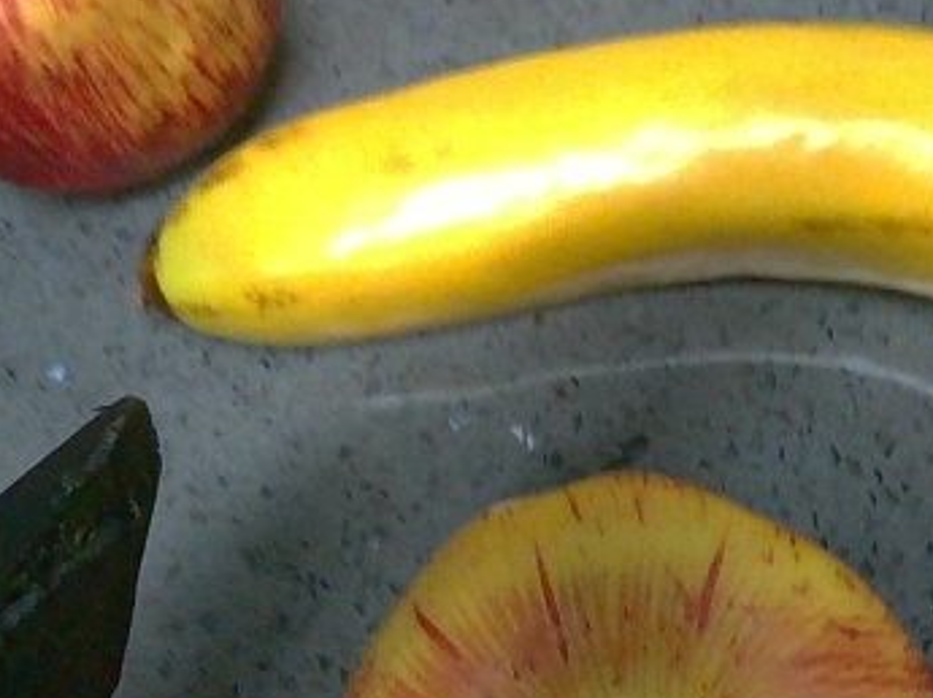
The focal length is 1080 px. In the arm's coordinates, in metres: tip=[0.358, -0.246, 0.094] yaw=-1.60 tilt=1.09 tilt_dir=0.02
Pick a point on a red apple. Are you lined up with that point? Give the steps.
Red apple: pixel (642, 691)
Where the gripper would land, going straight down: (585, 467)
Error right in the image ≈ 0.005 m
Error up in the image ≈ -0.022 m
Image right, in the arm's axes = (cos(yaw), sin(yaw)) = (cos(-1.60), sin(-1.60)) = (-0.029, -1.000)
Image up, in the arm's axes = (-sin(yaw), cos(yaw)) = (1.000, -0.029)
Move = error right · image right + error up · image up = 0.005 · (-0.029, -1.000) + (-0.022) · (1.000, -0.029) = (-0.022, -0.004) m
Goal = tip + move = (0.358, -0.246) + (-0.022, -0.004) = (0.336, -0.250) m
Distance to move = √((-0.022)² + (-0.004)²) = 0.022 m
Lined up (within 0.02 m)? 0.022 ≥ 0.02, so no
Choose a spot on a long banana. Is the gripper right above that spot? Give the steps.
Long banana: pixel (766, 188)
Where the gripper would land, going straight down: (585, 467)
Error right in the image ≈ 0.028 m
Error up in the image ≈ 0.049 m
Image right, in the arm's axes = (cos(yaw), sin(yaw)) = (cos(-1.60), sin(-1.60)) = (-0.029, -1.000)
Image up, in the arm's axes = (-sin(yaw), cos(yaw)) = (1.000, -0.029)
Move = error right · image right + error up · image up = 0.028 · (-0.029, -1.000) + 0.049 · (1.000, -0.029) = (0.048, -0.029) m
Goal = tip + move = (0.358, -0.246) + (0.048, -0.029) = (0.406, -0.275) m
Distance to move = √(0.048² + (-0.029)²) = 0.056 m
Lined up (within 0.02 m)? 0.056 ≥ 0.02, so no
